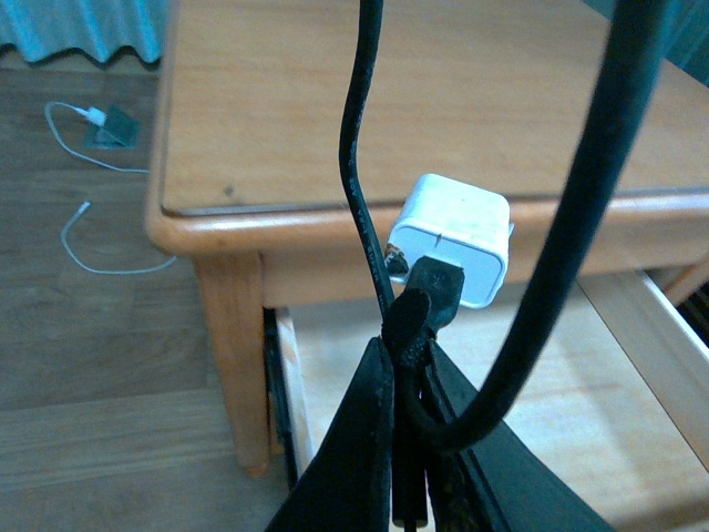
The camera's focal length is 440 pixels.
From where the camera stands, is pixel (654, 392) or the charger seen at (452, 235) closer? Answer: charger seen at (452, 235)
From pixel (288, 80), how far is pixel (699, 164) (mm)? A rough figure will do. Just the number. Answer: 305
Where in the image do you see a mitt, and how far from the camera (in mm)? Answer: not in the image
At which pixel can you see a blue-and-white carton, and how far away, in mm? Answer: blue-and-white carton not visible
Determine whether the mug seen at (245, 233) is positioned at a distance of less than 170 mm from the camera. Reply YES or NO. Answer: can't see any mug
